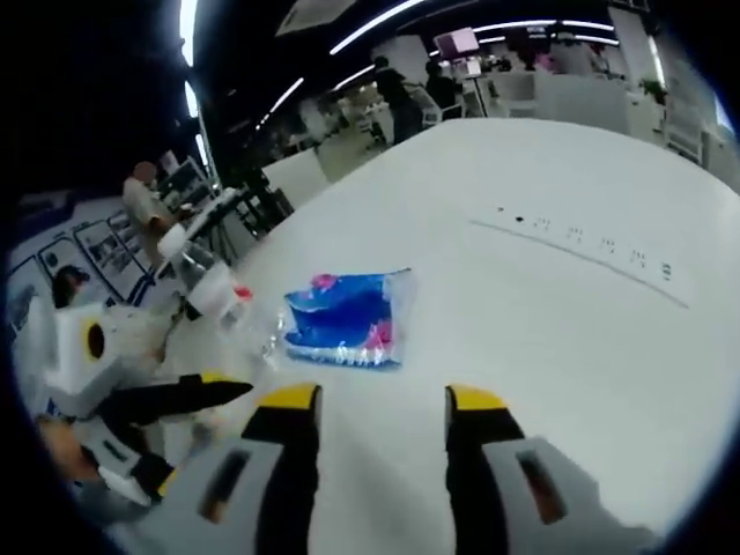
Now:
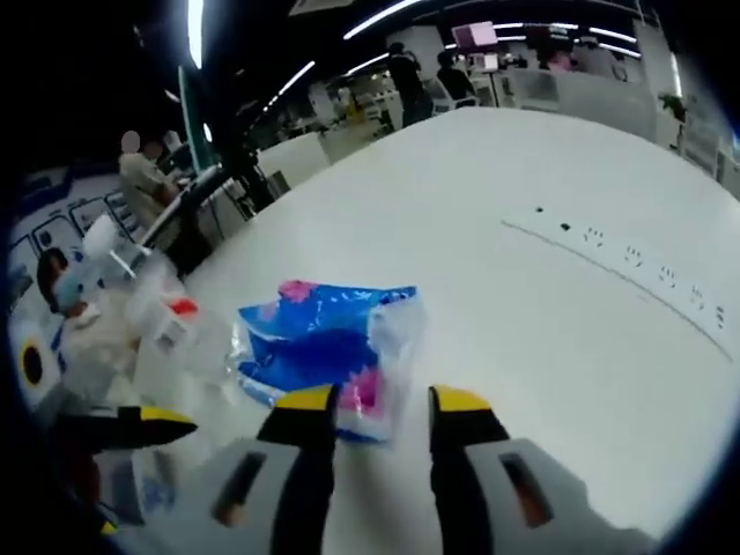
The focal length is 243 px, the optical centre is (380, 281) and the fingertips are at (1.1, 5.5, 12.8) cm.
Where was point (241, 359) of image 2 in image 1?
[286, 330]
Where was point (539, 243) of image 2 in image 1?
[515, 236]
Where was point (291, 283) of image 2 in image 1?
[321, 276]
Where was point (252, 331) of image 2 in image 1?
[296, 308]
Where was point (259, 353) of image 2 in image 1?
[300, 326]
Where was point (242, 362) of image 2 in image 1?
[287, 333]
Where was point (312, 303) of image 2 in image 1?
[338, 286]
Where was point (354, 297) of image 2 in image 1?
[368, 279]
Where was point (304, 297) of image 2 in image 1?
[332, 284]
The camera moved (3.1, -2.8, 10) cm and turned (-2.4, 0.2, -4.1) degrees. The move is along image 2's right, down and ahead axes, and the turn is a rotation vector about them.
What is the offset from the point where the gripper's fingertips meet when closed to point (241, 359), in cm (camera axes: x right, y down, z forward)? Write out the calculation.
Match in image 1: (286, 330)
Lens distortion: too large to triangulate
Estimated depth ≈ 16.6 cm
Right of the camera ≈ -11.3 cm
Down from the camera ≈ 6.3 cm
Offset = (right, down, depth) − fingertips = (-11.3, 6.3, 16.6) − (1.1, 5.5, 12.8) = (-12.4, 0.8, 3.8) cm
Would closing now pinch that exact spot? no
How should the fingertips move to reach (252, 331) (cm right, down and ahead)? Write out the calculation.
Match in image 1: (296, 308)
Lens distortion: too large to triangulate
Estimated depth ≈ 16.4 cm
Right of the camera ≈ -9.7 cm
Down from the camera ≈ 3.8 cm
Offset = (right, down, depth) − fingertips = (-9.7, 3.8, 16.4) − (1.1, 5.5, 12.8) = (-10.8, -1.7, 3.6) cm
Would closing now pinch that exact spot? no
